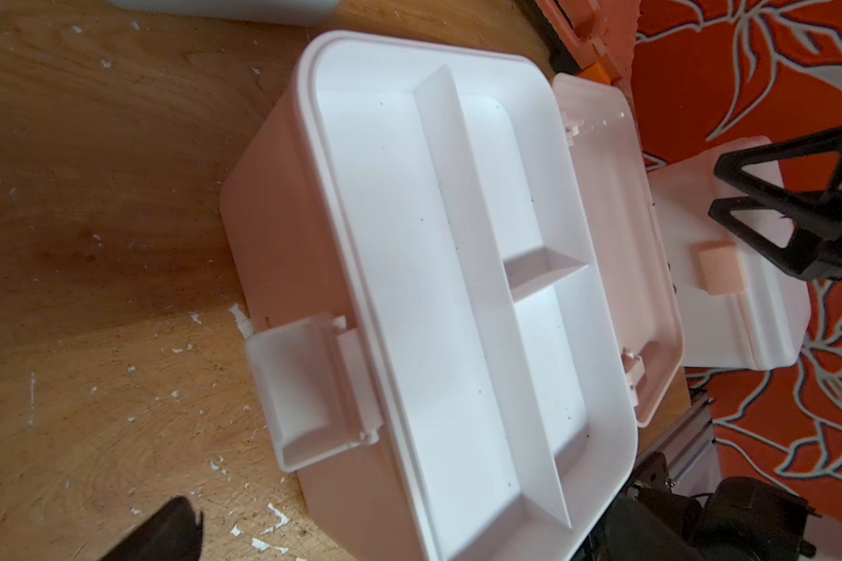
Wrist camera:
- end effector tip to the pink lid at <641, 328> distance: 32.8 cm.
